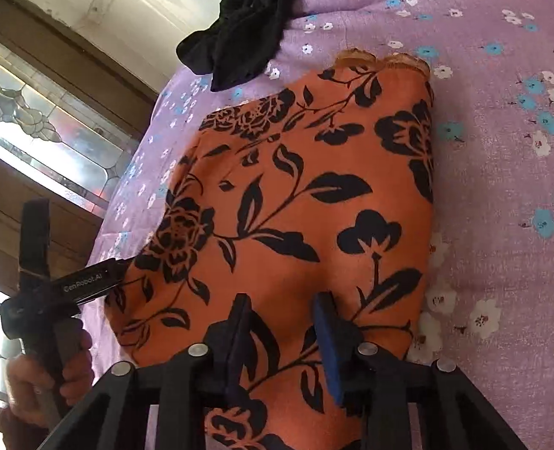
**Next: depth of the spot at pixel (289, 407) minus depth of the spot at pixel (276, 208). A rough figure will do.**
-6 cm.

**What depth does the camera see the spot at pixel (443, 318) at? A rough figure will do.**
11 cm.

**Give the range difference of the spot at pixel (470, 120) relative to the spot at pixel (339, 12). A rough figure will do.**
-16 cm.

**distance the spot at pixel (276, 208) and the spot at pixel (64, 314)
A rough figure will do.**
20 cm.

